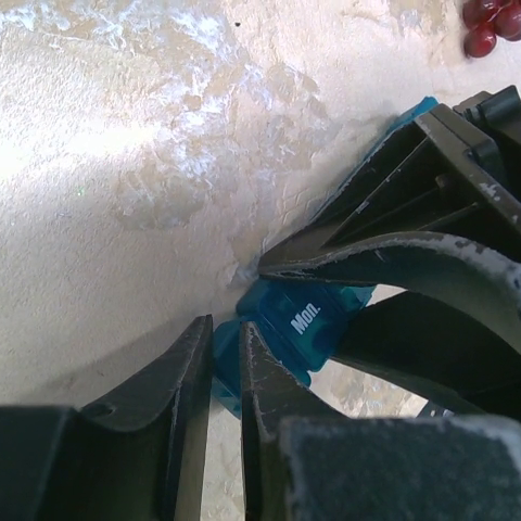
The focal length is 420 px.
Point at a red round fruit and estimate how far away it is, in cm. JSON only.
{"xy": [479, 42], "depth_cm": 29.9}
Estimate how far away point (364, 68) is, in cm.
23.6
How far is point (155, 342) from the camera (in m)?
0.157
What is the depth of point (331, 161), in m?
0.218
